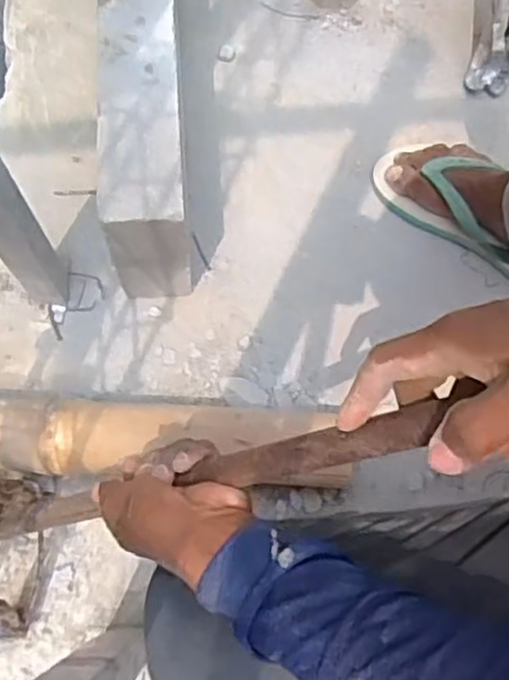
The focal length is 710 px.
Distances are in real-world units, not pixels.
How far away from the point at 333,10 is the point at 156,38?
34.6 cm

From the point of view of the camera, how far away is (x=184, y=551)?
433 millimetres

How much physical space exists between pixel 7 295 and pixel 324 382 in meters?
0.359

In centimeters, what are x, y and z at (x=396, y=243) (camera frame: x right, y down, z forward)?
(16.3, -11.2, 81.2)

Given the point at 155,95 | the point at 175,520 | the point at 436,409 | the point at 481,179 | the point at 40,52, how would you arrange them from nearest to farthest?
the point at 436,409 < the point at 175,520 < the point at 155,95 < the point at 481,179 < the point at 40,52

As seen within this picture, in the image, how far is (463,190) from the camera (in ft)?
2.580

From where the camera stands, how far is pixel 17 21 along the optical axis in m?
0.875

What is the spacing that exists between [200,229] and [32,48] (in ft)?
1.076

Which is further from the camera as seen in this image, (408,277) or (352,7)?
(352,7)

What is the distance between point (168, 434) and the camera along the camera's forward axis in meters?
0.679

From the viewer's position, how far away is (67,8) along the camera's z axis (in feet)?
2.913

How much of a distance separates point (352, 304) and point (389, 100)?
0.277m

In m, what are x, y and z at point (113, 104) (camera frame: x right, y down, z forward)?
(-0.129, -0.215, 0.636)

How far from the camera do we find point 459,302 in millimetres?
793

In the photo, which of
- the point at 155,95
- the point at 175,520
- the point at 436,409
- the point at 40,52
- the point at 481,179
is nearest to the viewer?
the point at 436,409

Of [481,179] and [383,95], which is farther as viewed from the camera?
[383,95]

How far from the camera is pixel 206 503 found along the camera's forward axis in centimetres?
45.6

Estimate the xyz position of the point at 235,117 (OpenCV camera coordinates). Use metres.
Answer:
(-0.023, -0.270, 0.845)

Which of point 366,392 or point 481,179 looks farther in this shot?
point 481,179

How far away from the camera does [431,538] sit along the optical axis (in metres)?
0.487

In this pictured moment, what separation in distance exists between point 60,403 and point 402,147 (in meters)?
0.492

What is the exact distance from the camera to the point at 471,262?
80.2 centimetres

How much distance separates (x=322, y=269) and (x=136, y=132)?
0.905 ft
